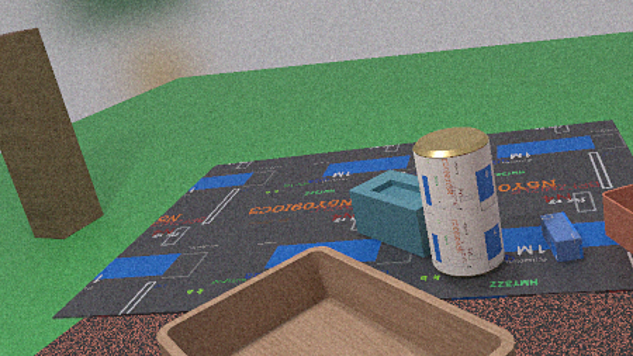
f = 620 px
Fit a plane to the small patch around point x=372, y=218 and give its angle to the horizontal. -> 90°
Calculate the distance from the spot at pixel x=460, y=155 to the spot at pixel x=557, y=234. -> 12 cm
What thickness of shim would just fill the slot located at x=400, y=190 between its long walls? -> 3 cm
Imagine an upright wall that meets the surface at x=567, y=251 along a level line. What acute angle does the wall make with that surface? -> 0°
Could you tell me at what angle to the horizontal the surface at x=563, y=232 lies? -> 1°
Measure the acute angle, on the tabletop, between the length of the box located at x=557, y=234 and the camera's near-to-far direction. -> 10°
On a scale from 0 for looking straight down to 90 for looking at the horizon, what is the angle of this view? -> 70°
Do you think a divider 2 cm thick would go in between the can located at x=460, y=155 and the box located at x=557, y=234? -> Yes
